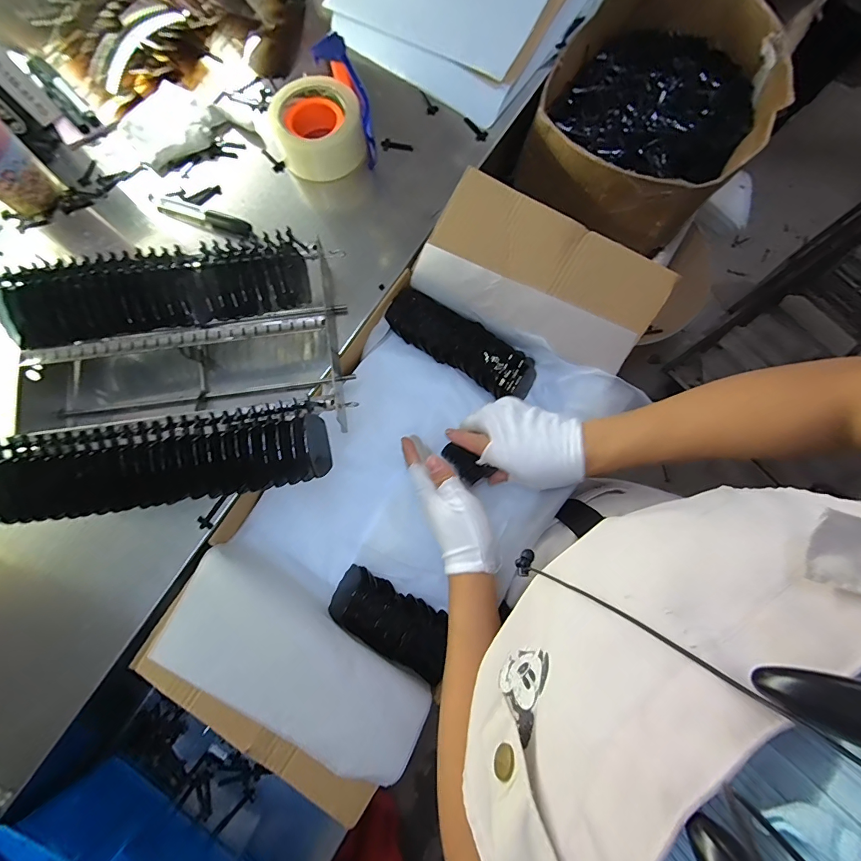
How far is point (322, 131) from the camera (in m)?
0.487
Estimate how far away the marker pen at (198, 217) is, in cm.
50.9
